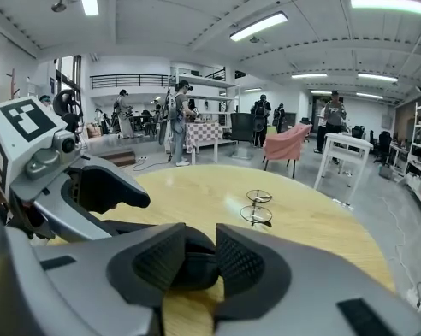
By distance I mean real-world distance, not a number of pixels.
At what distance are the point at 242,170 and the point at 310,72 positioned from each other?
591.7 cm

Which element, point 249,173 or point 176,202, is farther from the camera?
point 249,173

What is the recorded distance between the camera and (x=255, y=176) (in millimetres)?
386

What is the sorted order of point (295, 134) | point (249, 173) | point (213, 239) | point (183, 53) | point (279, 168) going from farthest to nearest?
1. point (183, 53)
2. point (279, 168)
3. point (295, 134)
4. point (249, 173)
5. point (213, 239)

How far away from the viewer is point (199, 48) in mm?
2878

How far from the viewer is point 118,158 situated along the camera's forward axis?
7.476ft

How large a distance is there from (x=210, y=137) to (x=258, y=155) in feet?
4.429

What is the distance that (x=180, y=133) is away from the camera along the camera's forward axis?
215.8 centimetres

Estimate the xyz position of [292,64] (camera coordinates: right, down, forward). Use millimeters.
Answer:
(2863, -3452, 3213)

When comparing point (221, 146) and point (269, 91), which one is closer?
point (221, 146)

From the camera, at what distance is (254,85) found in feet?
16.157

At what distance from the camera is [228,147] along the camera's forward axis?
12.303ft

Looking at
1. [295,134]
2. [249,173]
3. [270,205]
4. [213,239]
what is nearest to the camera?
[213,239]

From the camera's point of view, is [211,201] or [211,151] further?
[211,151]

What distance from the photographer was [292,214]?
9.10 inches

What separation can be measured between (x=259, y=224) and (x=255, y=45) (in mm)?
4232

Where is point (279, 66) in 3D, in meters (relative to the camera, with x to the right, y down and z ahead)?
(2.576, -3.639, 3.649)

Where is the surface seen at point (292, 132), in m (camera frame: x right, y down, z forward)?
(1.488, -0.634, 2.085)

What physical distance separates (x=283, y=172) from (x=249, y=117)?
1.217m

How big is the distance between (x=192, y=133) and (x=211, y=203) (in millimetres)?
1976

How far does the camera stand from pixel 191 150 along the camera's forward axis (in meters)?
2.220

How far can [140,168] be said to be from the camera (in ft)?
7.404

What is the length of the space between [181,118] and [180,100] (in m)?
0.301
